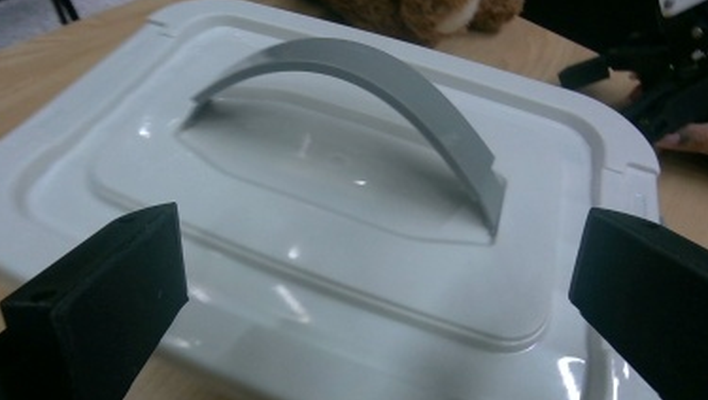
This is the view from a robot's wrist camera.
* **the point at [384, 233] z-depth:** 14.2 cm
* **Euclidean the point at [690, 200]–the point at [202, 374]:** 39.4 cm
* **box lid position in the image:** [318, 199]
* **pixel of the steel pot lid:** steel pot lid not visible
